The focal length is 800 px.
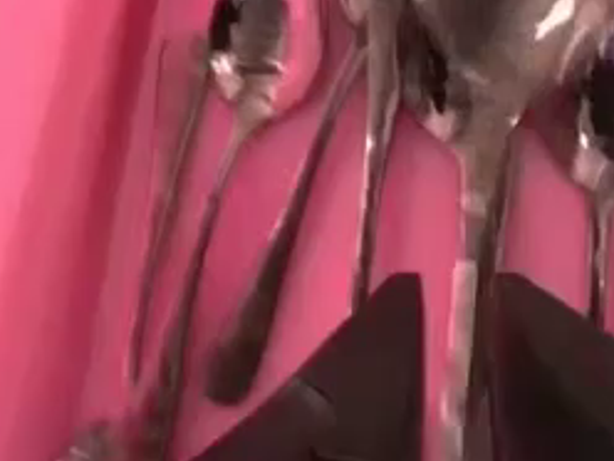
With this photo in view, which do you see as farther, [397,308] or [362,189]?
[362,189]

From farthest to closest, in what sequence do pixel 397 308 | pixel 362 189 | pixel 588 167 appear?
pixel 362 189 > pixel 588 167 > pixel 397 308

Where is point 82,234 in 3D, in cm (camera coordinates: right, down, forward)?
(-6.6, 0.1, 24.7)

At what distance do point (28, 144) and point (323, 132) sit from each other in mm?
81

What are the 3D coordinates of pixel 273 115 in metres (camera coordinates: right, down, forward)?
(-0.009, -0.034, 0.234)

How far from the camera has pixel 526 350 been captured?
82 mm

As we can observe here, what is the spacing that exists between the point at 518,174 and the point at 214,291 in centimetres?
9.6

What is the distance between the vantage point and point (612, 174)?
198 millimetres

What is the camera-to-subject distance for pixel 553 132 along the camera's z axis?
0.684 ft

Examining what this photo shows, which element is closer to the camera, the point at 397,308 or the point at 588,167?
the point at 397,308

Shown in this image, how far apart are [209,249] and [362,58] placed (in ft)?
0.242

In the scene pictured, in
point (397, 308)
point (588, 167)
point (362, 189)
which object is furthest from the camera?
point (362, 189)

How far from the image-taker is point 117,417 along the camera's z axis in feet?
0.819

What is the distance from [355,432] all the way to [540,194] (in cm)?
16.5

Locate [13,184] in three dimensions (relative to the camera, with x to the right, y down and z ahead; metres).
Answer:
(-0.078, -0.013, 0.223)

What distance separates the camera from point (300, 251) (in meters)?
0.238

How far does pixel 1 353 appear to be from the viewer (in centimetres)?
22.9

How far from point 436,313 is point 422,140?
0.049m

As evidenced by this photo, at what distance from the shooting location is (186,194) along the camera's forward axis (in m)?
0.251

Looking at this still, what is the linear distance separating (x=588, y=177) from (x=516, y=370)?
0.427 feet

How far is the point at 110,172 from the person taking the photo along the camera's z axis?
0.823ft

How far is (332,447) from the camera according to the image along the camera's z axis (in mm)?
63
